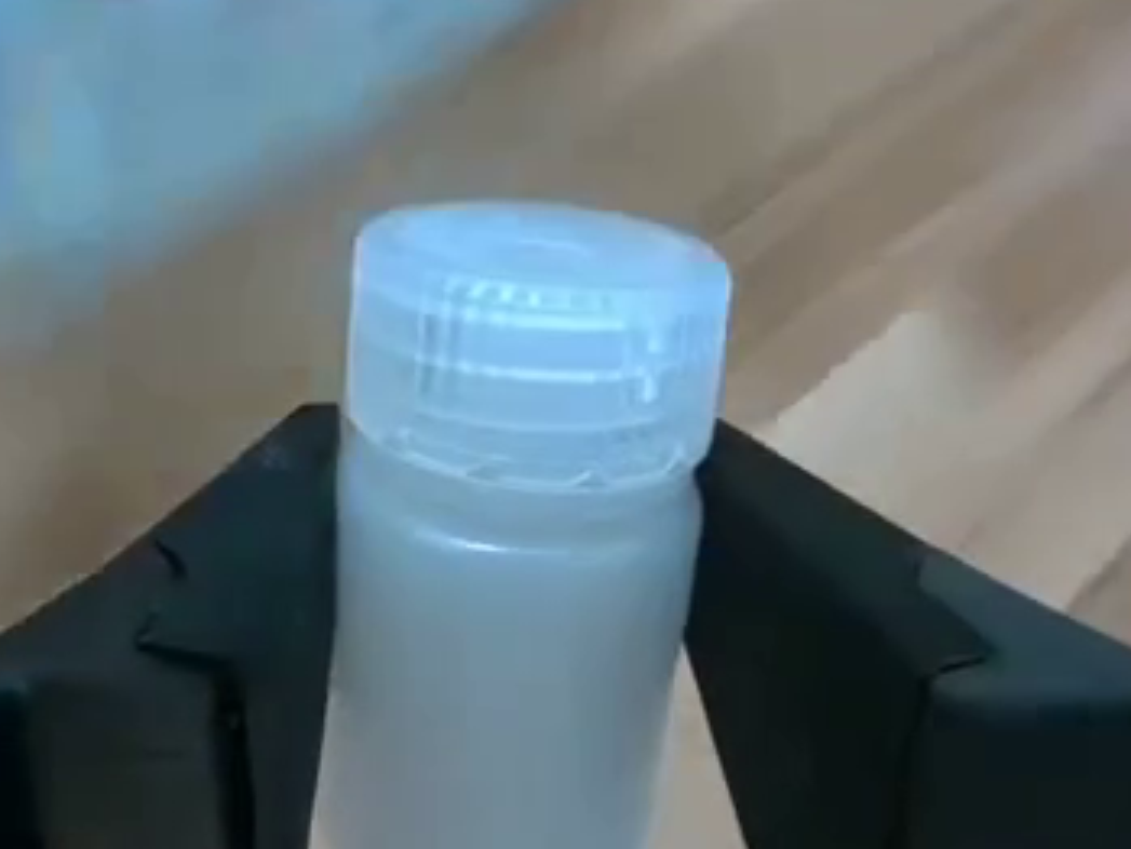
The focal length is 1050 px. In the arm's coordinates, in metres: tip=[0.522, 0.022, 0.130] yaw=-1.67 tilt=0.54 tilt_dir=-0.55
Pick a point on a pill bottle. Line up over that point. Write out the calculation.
Pill bottle: pixel (529, 507)
Spot straight below the gripper: (519, 468)
Gap right in the image ≈ -0.008 m
Gap up in the image ≈ -0.002 m
Image right, in the arm's axes = (cos(yaw), sin(yaw)) = (cos(-1.67), sin(-1.67)) = (-0.099, -0.995)
Image up, in the arm's axes = (-sin(yaw), cos(yaw)) = (0.995, -0.099)
Move = gap right × image right + gap up × image up = -0.008 × (-0.099, -0.995) + (-0.002) × (0.995, -0.099) = (-0.001, 0.008) m
Target = tip + move = (0.522, 0.022) + (-0.001, 0.008) = (0.521, 0.030) m
Length of the move = √((-0.001)² + 0.008²) = 0.008 m
Lined up to begin with (within 0.02 m)? 0.008 < 0.02, so yes
